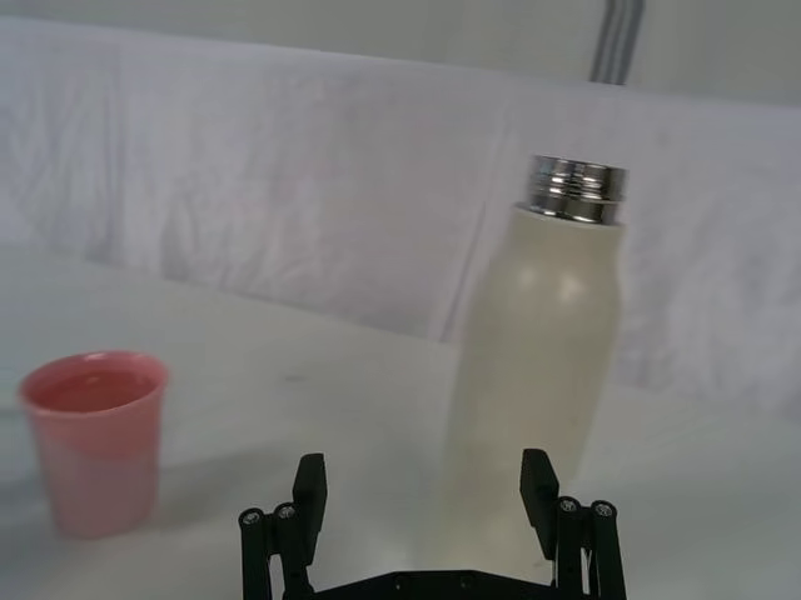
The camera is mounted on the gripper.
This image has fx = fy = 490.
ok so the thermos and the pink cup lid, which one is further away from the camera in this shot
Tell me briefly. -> Looks like the pink cup lid.
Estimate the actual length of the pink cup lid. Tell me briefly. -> 10.1 cm or so.
